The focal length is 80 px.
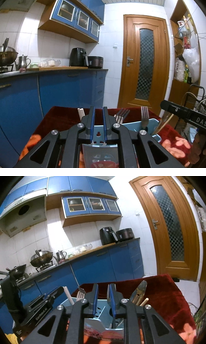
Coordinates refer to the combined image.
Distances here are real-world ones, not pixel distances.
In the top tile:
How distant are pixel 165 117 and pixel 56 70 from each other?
27.44 inches

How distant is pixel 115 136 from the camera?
0.066 m

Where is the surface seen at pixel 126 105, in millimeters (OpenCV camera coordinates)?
(446, 405, 1510)

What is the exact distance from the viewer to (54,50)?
0.986 metres

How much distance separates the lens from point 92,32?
50.30 inches

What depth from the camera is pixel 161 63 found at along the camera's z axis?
3.821ft

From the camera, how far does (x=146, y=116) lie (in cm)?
18.1

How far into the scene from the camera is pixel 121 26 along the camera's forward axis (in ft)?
4.308

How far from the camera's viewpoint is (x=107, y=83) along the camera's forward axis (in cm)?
159.6

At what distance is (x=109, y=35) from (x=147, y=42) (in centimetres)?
71.3

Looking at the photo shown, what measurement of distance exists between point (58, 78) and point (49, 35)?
0.754 meters

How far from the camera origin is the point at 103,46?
1.511 meters

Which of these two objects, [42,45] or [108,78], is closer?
[42,45]

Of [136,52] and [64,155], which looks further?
[136,52]

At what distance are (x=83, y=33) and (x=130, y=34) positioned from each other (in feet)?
2.659

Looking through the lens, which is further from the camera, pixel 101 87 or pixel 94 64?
pixel 101 87

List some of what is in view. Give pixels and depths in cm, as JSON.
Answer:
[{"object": "patterned card", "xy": [101, 157], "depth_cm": 10.8}, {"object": "light blue utensil holder", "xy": [149, 124], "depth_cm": 18.7}]

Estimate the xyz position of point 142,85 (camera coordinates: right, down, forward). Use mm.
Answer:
(692, 25, 1363)
